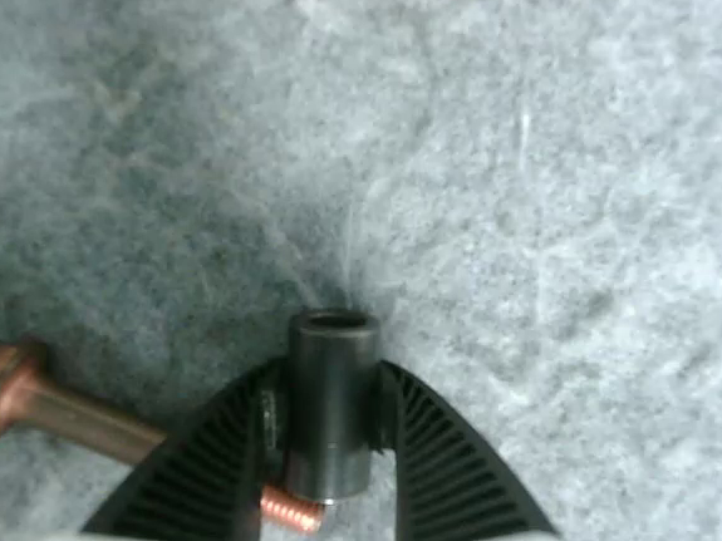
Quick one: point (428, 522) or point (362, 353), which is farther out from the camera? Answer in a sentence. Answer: Point (362, 353) is further away.
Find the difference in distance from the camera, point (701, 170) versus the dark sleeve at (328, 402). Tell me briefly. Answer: Looks like 0.9 inches.
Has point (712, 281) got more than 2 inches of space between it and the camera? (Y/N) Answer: Y
